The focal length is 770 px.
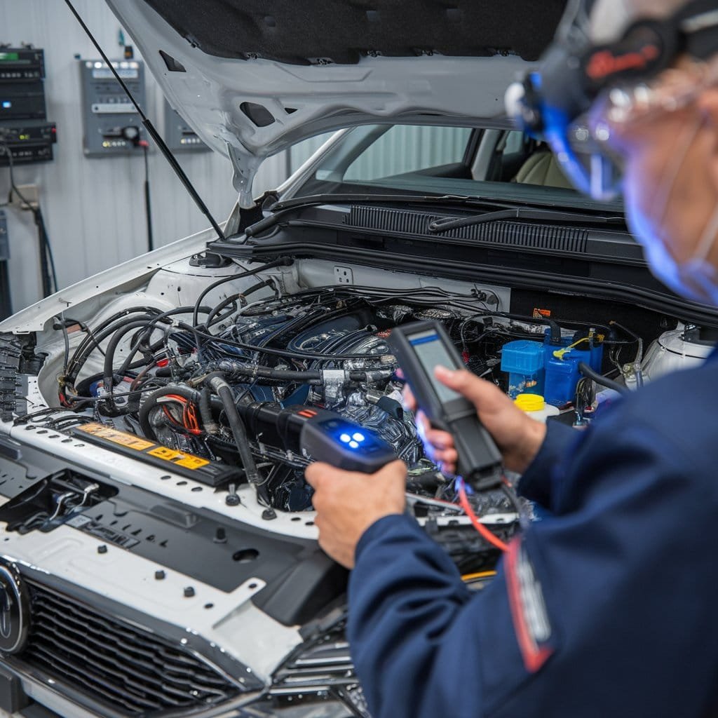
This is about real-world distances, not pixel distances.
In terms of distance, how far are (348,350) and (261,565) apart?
90 centimetres

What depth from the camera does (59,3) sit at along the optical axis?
195 inches

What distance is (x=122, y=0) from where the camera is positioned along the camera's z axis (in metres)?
2.07

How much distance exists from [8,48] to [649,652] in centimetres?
510

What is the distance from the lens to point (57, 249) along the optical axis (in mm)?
5340

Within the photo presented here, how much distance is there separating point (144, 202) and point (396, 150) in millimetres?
2027

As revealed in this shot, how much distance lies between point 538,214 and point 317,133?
73 cm

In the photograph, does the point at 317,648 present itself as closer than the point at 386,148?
Yes

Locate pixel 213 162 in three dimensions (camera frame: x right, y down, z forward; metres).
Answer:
(-1.14, -1.55, 6.07)

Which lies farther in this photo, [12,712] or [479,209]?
[479,209]

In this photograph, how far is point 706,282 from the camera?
0.79m

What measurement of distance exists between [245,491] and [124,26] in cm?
145

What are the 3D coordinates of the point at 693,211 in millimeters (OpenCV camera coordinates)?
(322, -142, 742)

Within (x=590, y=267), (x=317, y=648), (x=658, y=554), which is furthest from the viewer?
(x=590, y=267)

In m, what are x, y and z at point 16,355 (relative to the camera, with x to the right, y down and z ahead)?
(-0.97, -0.01, 2.19)

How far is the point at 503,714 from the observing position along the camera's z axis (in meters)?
0.74

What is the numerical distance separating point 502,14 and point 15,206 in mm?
4220

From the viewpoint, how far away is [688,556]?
670mm

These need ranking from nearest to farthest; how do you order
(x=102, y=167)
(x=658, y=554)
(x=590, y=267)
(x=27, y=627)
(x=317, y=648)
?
1. (x=658, y=554)
2. (x=317, y=648)
3. (x=27, y=627)
4. (x=590, y=267)
5. (x=102, y=167)

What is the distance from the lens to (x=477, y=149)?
145 inches

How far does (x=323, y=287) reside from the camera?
260 centimetres

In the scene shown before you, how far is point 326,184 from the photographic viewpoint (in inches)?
113

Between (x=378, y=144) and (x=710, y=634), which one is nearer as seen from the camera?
(x=710, y=634)
